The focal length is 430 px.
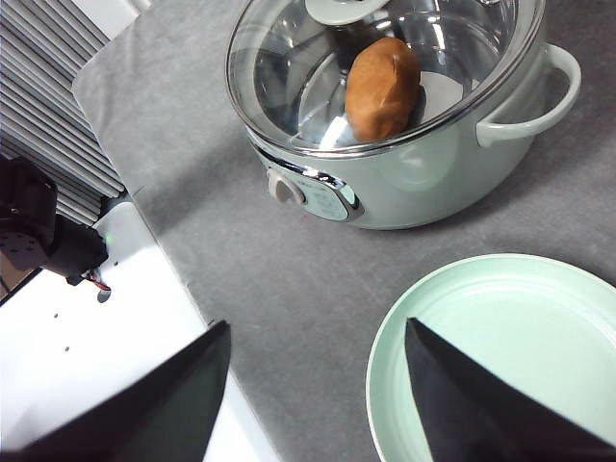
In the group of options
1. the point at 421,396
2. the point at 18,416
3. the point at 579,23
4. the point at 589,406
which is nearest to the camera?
the point at 421,396

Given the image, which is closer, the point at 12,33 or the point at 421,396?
the point at 421,396

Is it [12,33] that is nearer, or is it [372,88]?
[372,88]

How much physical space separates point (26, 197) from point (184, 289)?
17.6 cm

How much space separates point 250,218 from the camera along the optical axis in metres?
0.467

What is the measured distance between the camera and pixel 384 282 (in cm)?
38.3

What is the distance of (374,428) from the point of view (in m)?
0.314

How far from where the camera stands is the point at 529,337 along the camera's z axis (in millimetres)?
319

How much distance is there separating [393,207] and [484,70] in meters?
0.150

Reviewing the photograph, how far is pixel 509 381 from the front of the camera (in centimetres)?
31.4

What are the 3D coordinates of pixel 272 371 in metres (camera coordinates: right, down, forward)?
(-0.039, 0.126, 0.387)

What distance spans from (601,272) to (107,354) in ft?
1.527

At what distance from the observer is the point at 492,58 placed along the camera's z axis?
35.8 centimetres

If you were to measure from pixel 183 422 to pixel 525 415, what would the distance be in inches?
2.58

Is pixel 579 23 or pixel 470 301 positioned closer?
pixel 470 301

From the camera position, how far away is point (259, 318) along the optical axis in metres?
0.414

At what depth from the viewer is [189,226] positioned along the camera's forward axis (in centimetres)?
49.4

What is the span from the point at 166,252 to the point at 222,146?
0.469 ft

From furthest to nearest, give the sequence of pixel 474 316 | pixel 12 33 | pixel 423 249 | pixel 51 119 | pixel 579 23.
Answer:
pixel 51 119 → pixel 12 33 → pixel 579 23 → pixel 423 249 → pixel 474 316

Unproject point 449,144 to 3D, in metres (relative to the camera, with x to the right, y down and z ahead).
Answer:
(0.086, -0.055, 0.282)

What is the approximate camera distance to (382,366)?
0.336 m

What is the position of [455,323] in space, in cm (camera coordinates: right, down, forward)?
(10.9, 7.4, 34.1)

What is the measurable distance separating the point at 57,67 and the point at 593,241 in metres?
1.483
